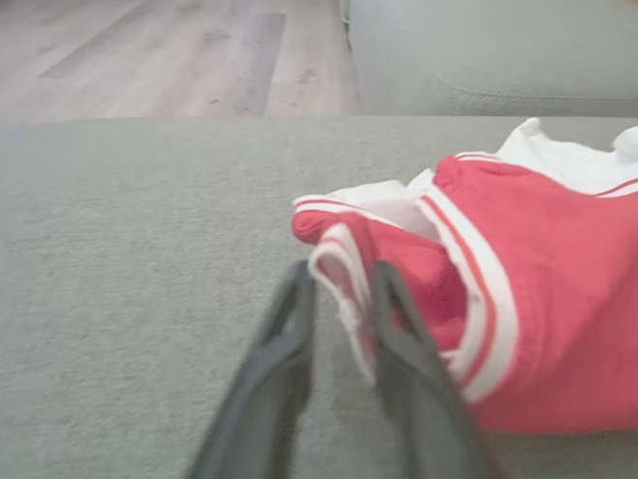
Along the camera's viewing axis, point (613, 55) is 0.60 metres out.
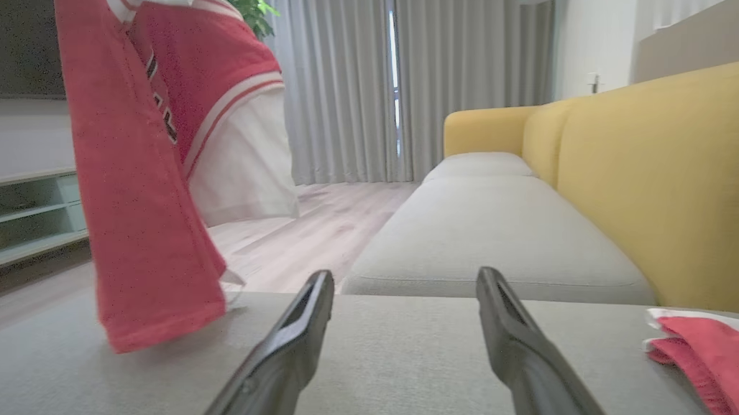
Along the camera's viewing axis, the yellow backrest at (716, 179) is 0.46 metres out.
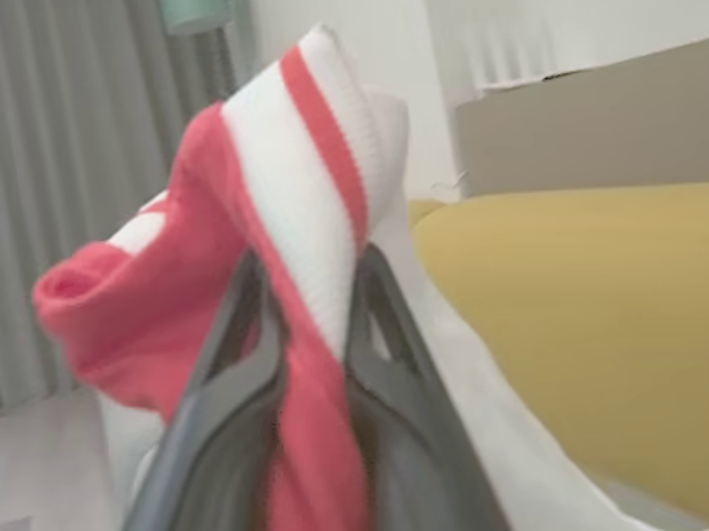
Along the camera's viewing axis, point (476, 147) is 1.82 metres out.
